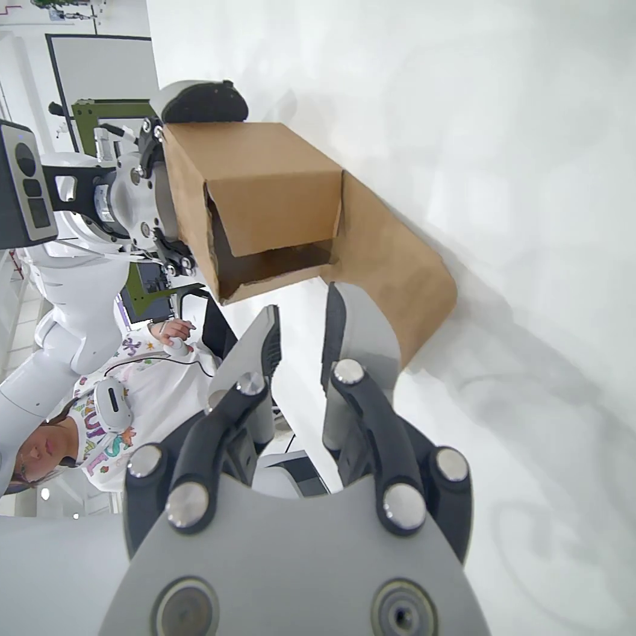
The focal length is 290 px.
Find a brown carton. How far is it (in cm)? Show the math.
Pixel: (269, 212)
Opposite edges: (164, 145), (423, 343)
Size in the image = √((423 − 164)² + (343 − 145)²) = 326 px
Actual size ≈ 18.7 cm
Depth = focal length × actual size ÷ size in the image = 290 × 18.7 ÷ 326 = 16.6 cm
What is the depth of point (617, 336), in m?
0.08
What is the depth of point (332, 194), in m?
0.17
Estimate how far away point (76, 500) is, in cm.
392.3
